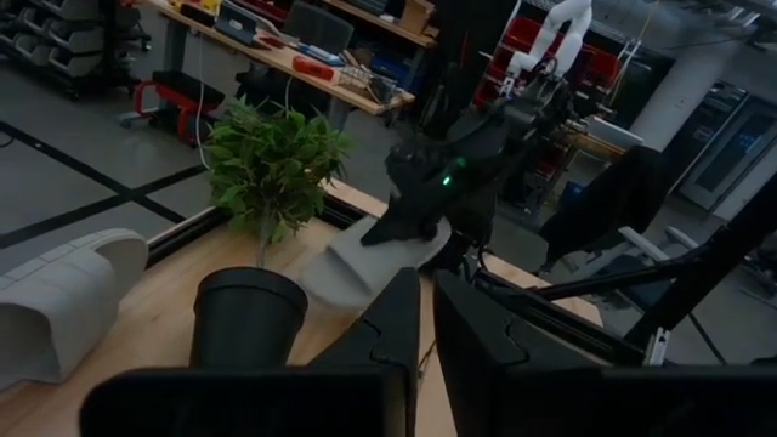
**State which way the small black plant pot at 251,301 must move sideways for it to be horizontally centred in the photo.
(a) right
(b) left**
(a)

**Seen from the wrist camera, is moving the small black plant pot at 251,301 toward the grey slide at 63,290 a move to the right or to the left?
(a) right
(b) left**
(b)

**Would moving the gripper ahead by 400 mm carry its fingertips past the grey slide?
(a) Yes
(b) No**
(a)

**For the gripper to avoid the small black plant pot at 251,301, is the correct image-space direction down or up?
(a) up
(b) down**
(a)

